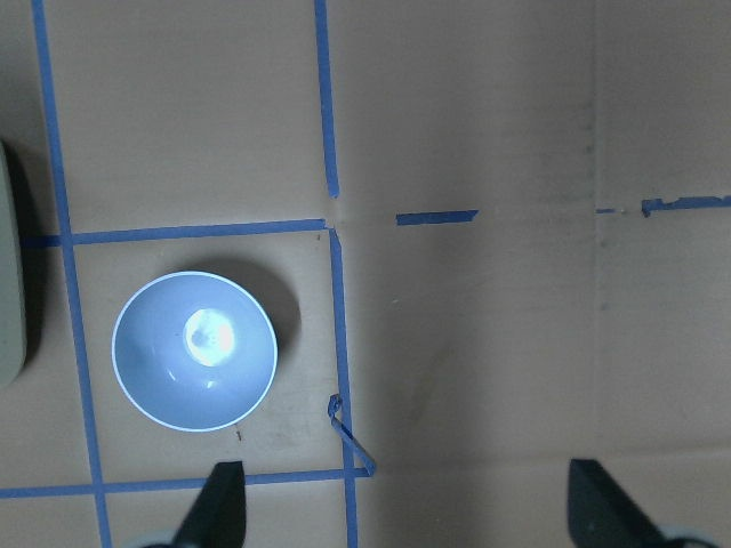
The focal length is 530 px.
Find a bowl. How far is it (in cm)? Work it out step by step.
Location: (194, 341)
Edge pixels: (112, 351), (276, 351)
Span in the image = 276 − 112 = 164 px
Actual span ≈ 13.6 cm
Distance from the camera = focal length × actual span ÷ span in the image = 530 × 13.6 ÷ 164 = 44.0 cm
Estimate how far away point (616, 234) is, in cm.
47.9
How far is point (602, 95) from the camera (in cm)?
46.3
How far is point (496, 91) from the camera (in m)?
0.462
